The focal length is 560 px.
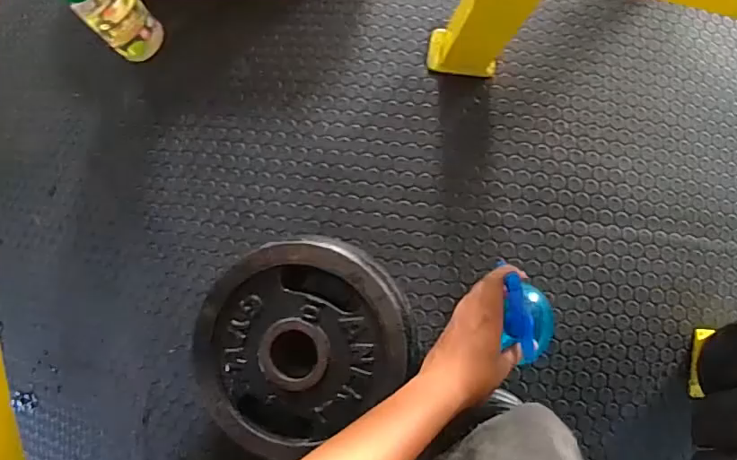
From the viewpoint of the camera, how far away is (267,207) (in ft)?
2.381

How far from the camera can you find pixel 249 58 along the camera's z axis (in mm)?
760

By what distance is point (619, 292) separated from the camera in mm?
651

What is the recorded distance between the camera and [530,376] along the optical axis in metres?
0.654

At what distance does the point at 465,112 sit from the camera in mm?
713

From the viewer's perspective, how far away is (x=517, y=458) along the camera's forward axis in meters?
0.356

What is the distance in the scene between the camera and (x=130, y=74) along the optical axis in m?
0.785

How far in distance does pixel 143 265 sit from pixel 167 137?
184mm

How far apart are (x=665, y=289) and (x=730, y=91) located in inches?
12.77

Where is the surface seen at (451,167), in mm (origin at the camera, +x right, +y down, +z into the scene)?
(106, -81, 708)

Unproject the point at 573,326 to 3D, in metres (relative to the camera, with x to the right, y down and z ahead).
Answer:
(0.256, 0.123, 0.656)

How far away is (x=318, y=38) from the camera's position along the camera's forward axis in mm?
754

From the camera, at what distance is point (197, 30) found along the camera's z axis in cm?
77.1

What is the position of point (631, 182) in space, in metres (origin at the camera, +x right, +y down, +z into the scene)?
(0.346, -0.064, 0.672)
